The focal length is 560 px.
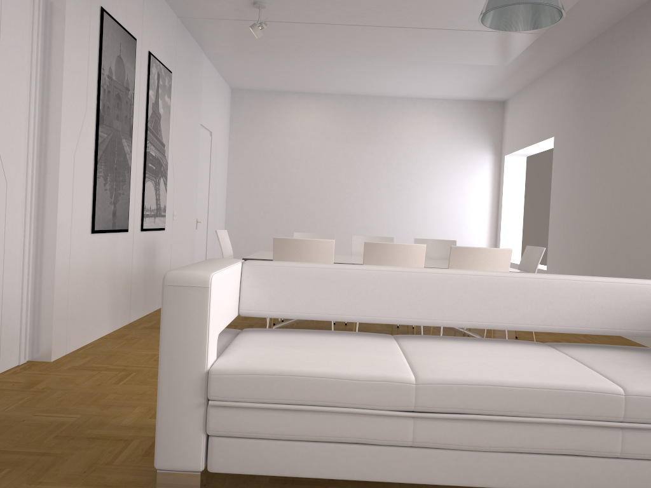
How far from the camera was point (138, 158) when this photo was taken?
542 cm

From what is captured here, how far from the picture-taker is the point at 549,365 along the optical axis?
227cm

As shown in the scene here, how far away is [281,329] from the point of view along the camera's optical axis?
2783 mm

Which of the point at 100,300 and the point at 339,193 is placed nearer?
the point at 100,300

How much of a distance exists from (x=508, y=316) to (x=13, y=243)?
307cm

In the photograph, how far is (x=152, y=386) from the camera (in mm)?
3465

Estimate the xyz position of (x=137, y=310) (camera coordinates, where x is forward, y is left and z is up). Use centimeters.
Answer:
(560, 187, -78)

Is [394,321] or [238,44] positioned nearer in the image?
[394,321]

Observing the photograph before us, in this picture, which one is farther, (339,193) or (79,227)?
(339,193)

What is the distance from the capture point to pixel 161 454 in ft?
6.73

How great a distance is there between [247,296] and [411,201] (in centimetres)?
835

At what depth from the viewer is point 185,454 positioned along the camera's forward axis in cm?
205

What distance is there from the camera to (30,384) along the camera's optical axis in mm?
3371

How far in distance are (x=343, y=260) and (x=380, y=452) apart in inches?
119

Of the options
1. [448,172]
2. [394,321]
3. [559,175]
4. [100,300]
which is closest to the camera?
[394,321]

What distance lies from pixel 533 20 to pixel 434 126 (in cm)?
746

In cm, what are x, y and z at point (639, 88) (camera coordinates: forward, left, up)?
(589, -328, 151)

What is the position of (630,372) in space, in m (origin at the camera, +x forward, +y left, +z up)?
(2.23, -1.21, -0.55)

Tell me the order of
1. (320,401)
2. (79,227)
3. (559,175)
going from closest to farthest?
(320,401) < (79,227) < (559,175)

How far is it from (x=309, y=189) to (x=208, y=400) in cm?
878

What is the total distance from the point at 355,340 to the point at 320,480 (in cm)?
60

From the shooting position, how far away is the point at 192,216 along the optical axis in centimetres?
763

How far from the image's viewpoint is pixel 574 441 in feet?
6.64
